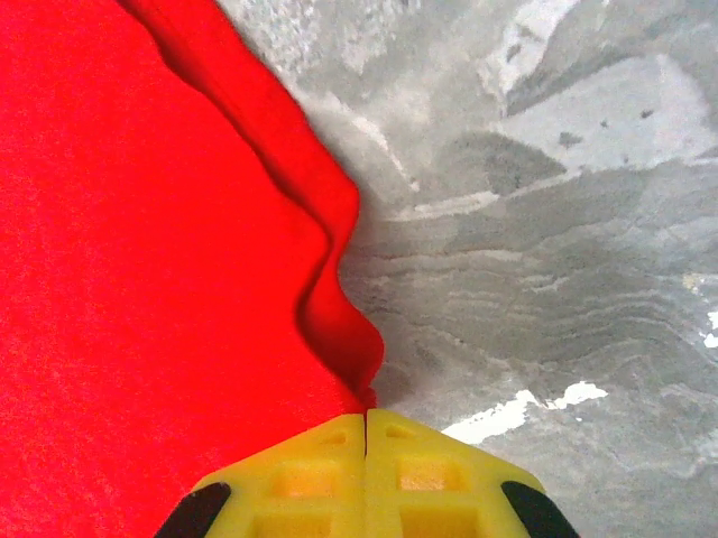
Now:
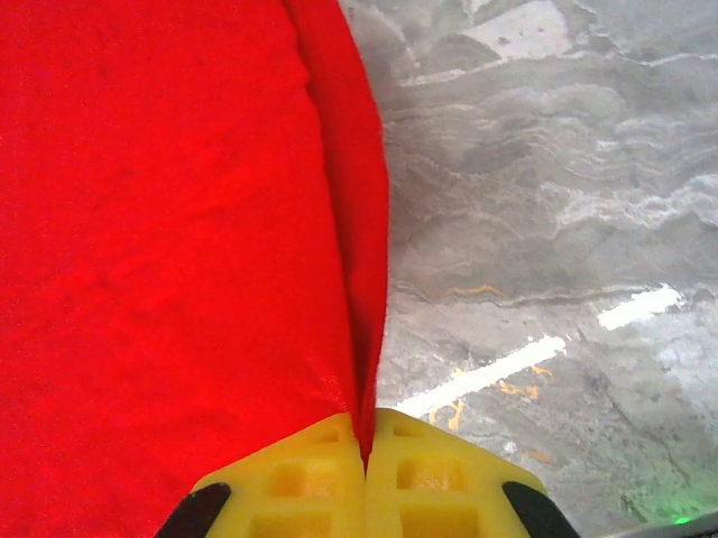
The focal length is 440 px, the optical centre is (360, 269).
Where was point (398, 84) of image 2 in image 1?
[386, 219]
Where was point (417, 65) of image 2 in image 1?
[415, 187]
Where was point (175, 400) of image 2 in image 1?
out of view
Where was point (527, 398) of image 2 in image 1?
out of view
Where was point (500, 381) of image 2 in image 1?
out of view
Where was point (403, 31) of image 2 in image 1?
[383, 133]
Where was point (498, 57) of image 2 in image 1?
[561, 169]
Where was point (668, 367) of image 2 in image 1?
out of view
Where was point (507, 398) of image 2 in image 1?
out of view
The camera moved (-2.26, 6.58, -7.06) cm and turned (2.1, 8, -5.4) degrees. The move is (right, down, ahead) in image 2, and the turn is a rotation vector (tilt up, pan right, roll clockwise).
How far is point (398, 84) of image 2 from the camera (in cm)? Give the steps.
Same point in image 1: (386, 219)
Lens distortion: small
Corrected for the turn = (386, 219) rotated by (-2.1, -8, 5.4) degrees = (328, 235)
Parallax in y = 235 - 84 = 151 px
Pixels from centre = 235 - 269 = -34 px
Depth = (focal length × move down - pixels from centre × move ahead) / parallax = (440 × 6.58 - (-34) × (-7.06)) / 151 = (2895.2 - 240.04) / 151 = 2655.16 / 151 = 17.6 cm
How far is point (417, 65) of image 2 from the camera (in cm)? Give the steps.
Same point in image 1: (415, 187)
Lens distortion: small
Corrected for the turn = (415, 187) rotated by (-2.1, -8, 5.4) degrees = (360, 207)
Parallax in y = 207 - 65 = 142 px
Pixels from centre = 207 - 269 = -62 px
Depth = (focal length × move down - pixels from centre × move ahead) / parallax = (440 × 6.58 - (-62) × (-7.06)) / 142 = (2895.2 - 437.72) / 142 = 2457.48 / 142 = 17.3 cm
